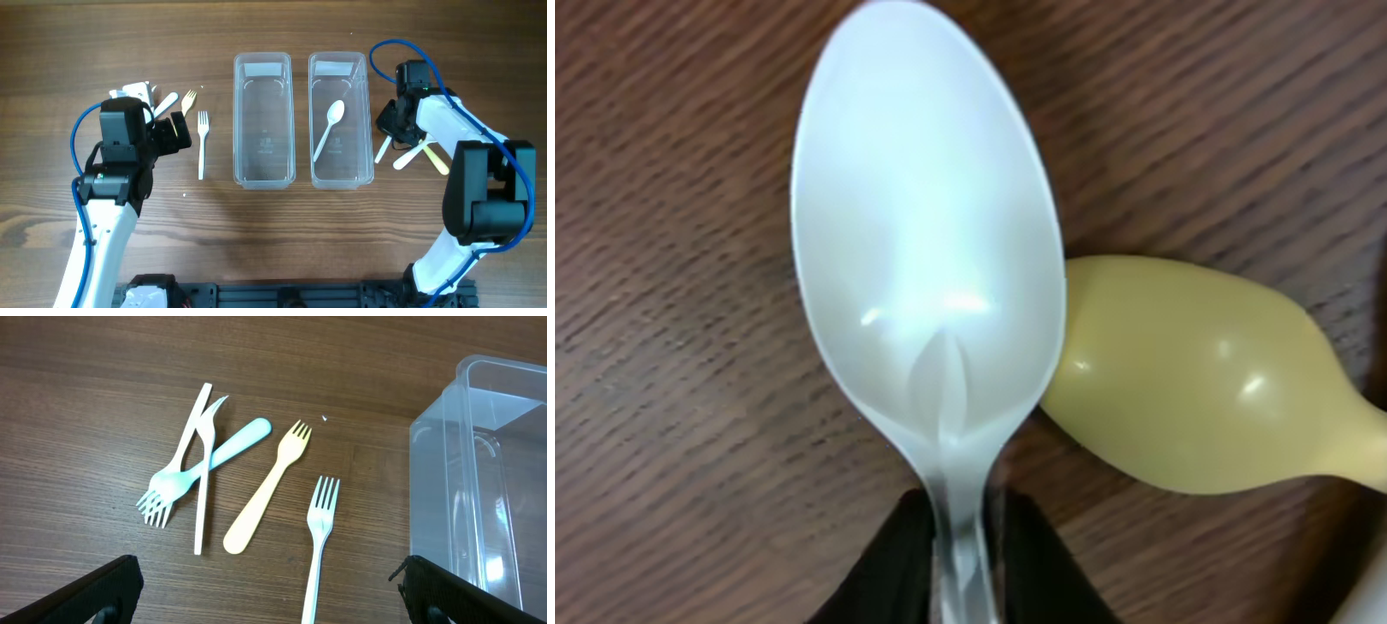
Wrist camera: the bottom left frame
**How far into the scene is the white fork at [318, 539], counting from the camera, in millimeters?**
272 millimeters.

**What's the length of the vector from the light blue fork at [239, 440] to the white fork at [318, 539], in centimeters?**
12.9 centimeters.

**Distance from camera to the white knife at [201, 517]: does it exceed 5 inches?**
Yes.

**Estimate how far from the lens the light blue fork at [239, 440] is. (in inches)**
11.6 inches.

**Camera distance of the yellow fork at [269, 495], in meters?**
0.283 meters.

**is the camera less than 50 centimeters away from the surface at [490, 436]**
Yes.

